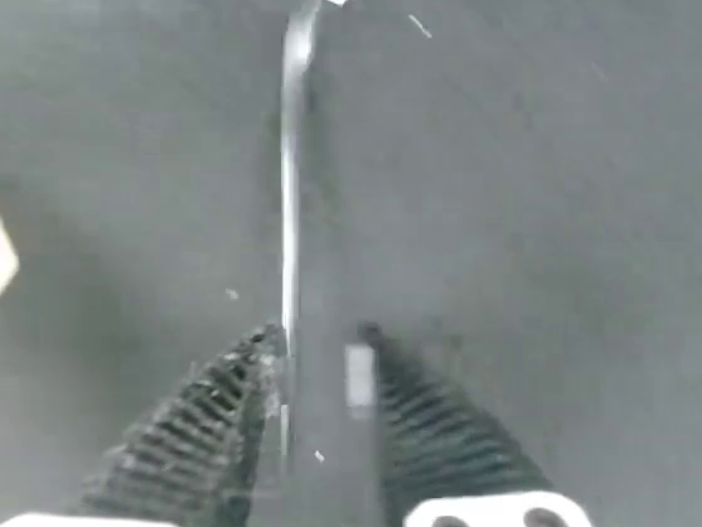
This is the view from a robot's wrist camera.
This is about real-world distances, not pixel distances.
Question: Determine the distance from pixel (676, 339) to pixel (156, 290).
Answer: Approximately 17.4 centimeters.

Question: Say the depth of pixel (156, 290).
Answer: Approximately 18.0 centimeters.

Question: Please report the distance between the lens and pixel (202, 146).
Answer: Approximately 15.9 centimeters.

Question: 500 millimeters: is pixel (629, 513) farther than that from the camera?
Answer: No.

